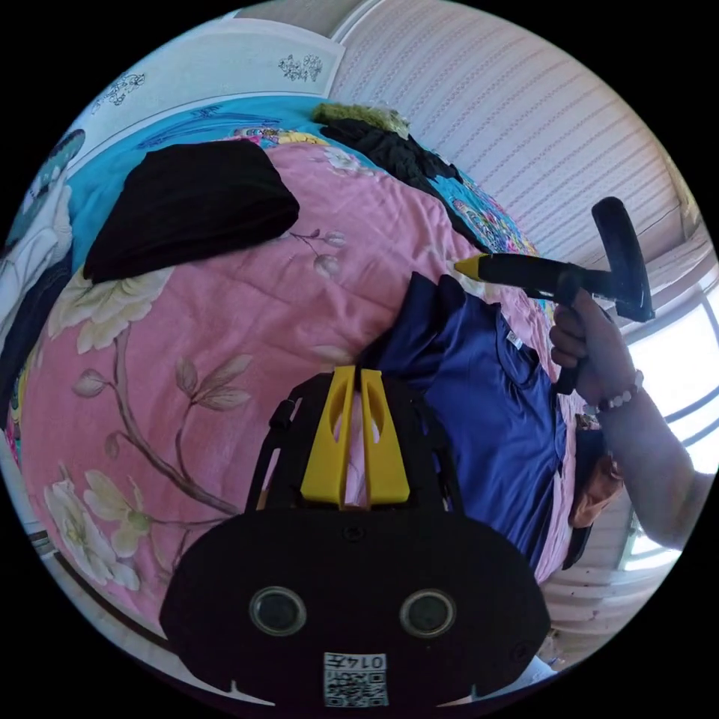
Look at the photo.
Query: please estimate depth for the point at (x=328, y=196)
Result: It's 10.2 in away.
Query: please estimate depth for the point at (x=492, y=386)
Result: It's 11.7 in away.
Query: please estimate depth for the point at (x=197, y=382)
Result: It's 5.3 in away.
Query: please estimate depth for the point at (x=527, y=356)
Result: It's 15.4 in away.
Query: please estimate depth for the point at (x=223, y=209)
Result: It's 6.1 in away.
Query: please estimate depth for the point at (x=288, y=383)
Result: It's 6.6 in away.
